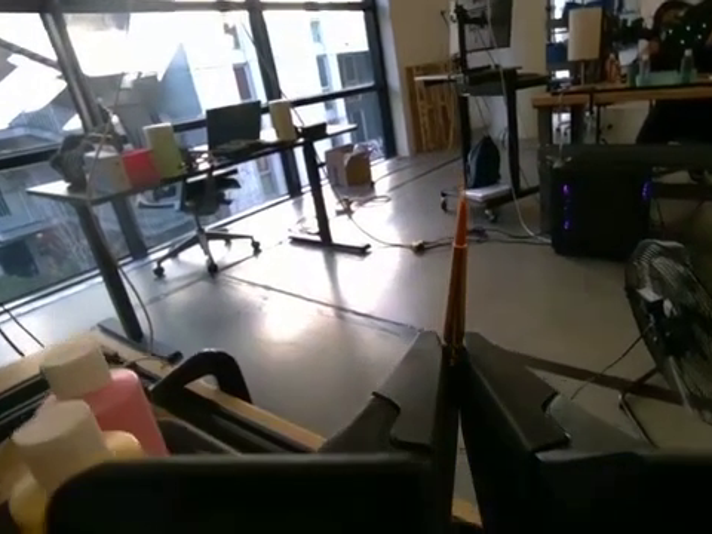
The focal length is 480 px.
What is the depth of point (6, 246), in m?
2.790
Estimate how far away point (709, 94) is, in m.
2.215
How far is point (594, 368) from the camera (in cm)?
178.7
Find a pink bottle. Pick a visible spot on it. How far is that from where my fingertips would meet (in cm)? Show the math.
Where the fingertips would meet: at (456, 347), depth ≈ 10.9 cm
Pink bottle: at (82, 378), depth ≈ 24.6 cm
Forward = object depth − fingertip depth = 24.6 − 10.9 = 13.7 cm
Right of the fingertips ≈ -18.0 cm
Down from the fingertips ≈ 4.0 cm
Distance = √(forward² + right² + down²) = √(13.7² + (-18.0)² + 4.0²) = 23.0 cm
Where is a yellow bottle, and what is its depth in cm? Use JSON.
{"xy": [63, 444], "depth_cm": 19.0}
